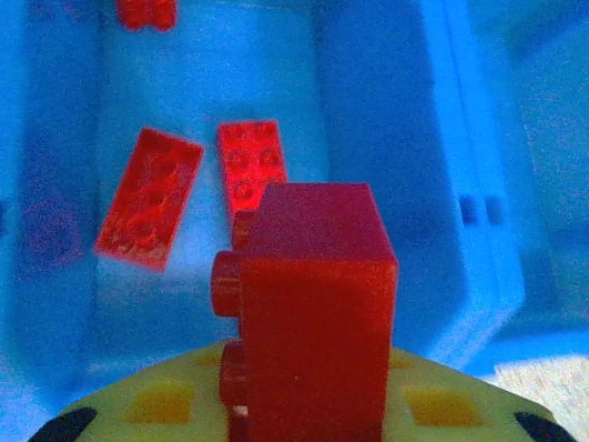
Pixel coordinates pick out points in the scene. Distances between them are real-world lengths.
The distance from the spot at pixel (x=295, y=69) to the spot at pixel (x=367, y=74) is 6.9 cm.
Checking the spot at pixel (x=74, y=248) against the spot at pixel (x=295, y=69), the one with less depth is the spot at pixel (x=74, y=248).
Along the camera's viewing axis, the spot at pixel (x=128, y=34) is 23.9 cm out.
The camera's distance to the spot at pixel (x=539, y=22) comes out to 28.1 cm.
Relative to the camera, the spot at pixel (x=367, y=74) sits at a depth of 20.9 cm.
The spot at pixel (x=483, y=304) and the spot at pixel (x=74, y=248) are 15.3 cm apart.
A straight line from the spot at pixel (x=539, y=22) to the spot at pixel (x=128, y=34) would be 26.3 cm long.
Seen from the camera, the spot at pixel (x=525, y=12) lies at a depth of 28.0 cm.
